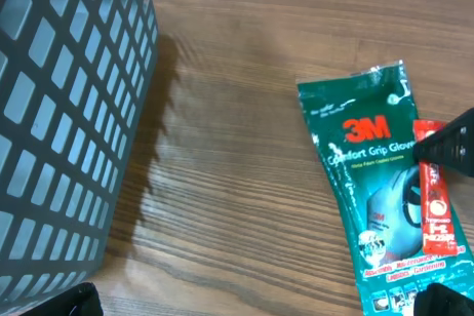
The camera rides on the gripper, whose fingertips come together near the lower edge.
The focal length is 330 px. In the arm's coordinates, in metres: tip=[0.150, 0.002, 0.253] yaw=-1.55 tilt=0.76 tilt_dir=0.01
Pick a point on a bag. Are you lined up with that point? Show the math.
Bag: pixel (359, 106)
Where the gripper would land, going straight down: (258, 291)
Error right in the image ~ 0.118 m
Error up in the image ~ 0.213 m
Image right, in the arm's axes = (cos(yaw), sin(yaw)) = (cos(-1.55), sin(-1.55)) = (0.021, -1.000)
Image up, in the arm's axes = (-sin(yaw), cos(yaw)) = (1.000, 0.021)
Move = error right * image right + error up * image up = 0.118 * (0.021, -1.000) + 0.213 * (1.000, 0.021) = (0.215, -0.114) m
New position = tip + move = (0.150, 0.002) + (0.215, -0.114) = (0.365, -0.112) m
Length of the move = sqrt(0.215**2 + (-0.114)**2) = 0.243 m
Lined up (within 0.02 m)? 0.243 >= 0.02, so no
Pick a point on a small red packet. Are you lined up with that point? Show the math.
Small red packet: pixel (439, 239)
Where the gripper would land, going straight down: (258, 291)
Error right in the image ~ 0.191 m
Error up in the image ~ 0.054 m
Image right, in the arm's axes = (cos(yaw), sin(yaw)) = (cos(-1.55), sin(-1.55)) = (0.021, -1.000)
Image up, in the arm's axes = (-sin(yaw), cos(yaw)) = (1.000, 0.021)
Move = error right * image right + error up * image up = 0.191 * (0.021, -1.000) + 0.054 * (1.000, 0.021) = (0.058, -0.190) m
New position = tip + move = (0.150, 0.002) + (0.058, -0.190) = (0.208, -0.188) m
Length of the move = sqrt(0.058**2 + (-0.190)**2) = 0.199 m
Lined up (within 0.02 m)? 0.199 >= 0.02, so no
